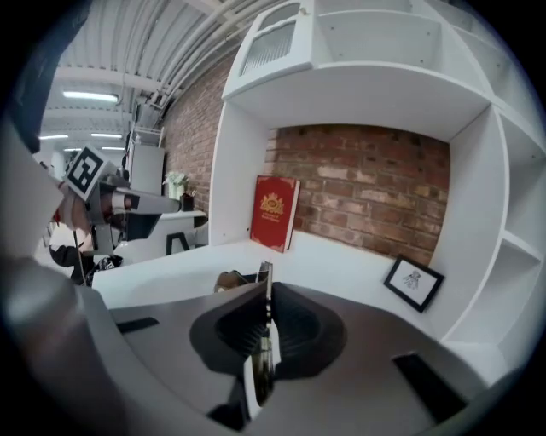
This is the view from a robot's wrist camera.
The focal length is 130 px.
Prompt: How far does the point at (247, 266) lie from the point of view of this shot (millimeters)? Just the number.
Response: 356

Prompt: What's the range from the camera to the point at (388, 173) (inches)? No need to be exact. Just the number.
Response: 14

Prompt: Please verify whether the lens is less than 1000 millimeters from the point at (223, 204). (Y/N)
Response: Y.

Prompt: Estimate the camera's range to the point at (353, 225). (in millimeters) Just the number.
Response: 442

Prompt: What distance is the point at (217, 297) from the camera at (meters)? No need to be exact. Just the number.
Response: 0.08

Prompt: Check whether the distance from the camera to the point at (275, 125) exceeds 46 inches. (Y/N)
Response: N.

